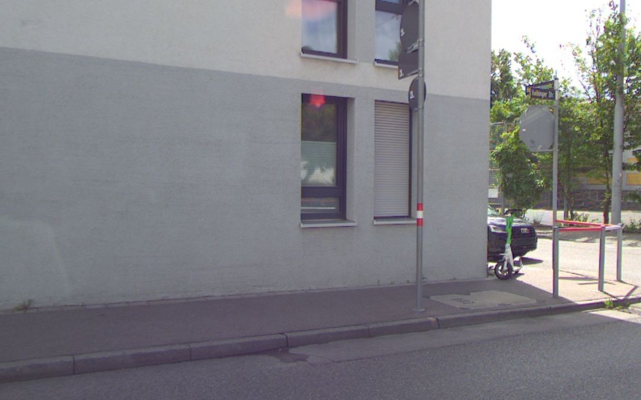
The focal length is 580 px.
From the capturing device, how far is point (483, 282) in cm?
907

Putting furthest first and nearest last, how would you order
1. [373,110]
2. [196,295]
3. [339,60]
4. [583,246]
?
[583,246], [373,110], [339,60], [196,295]

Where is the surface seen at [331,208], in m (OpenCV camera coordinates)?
(0.17, 0.12, 8.66)

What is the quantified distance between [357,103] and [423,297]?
2853 mm

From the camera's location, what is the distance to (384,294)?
7722 mm

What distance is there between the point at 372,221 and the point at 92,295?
4.03 m

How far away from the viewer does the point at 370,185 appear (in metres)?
9.01

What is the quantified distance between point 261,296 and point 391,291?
1.82 m

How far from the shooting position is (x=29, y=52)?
6369 mm

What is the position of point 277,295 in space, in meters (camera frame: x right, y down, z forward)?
(-0.55, 1.18, 7.49)

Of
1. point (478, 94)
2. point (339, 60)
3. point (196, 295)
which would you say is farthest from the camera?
point (478, 94)

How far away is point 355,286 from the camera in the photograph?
27.2ft

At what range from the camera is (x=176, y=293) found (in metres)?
7.26

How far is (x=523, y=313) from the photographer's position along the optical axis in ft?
24.8

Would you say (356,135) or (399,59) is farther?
(356,135)

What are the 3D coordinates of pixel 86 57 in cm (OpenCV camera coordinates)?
(-268, -156, 664)

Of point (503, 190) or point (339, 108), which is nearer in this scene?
point (339, 108)

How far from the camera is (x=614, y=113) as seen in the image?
21.2 meters

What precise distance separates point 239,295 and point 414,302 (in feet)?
7.23

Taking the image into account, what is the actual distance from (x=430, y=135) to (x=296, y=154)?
7.62ft

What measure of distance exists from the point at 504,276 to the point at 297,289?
12.5 ft

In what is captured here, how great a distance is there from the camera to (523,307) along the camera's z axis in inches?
303

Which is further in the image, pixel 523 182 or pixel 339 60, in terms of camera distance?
pixel 523 182
